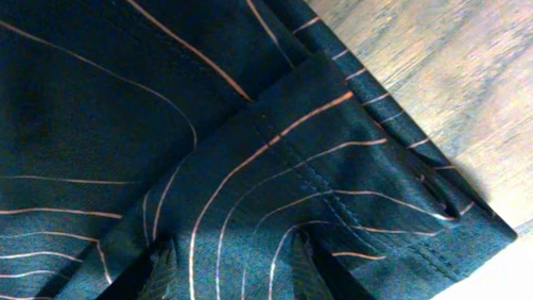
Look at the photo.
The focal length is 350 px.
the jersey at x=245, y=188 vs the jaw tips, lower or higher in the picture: higher
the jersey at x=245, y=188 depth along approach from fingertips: 0.3 in
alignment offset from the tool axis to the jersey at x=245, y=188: right by 0.2 in, up by 0.7 in
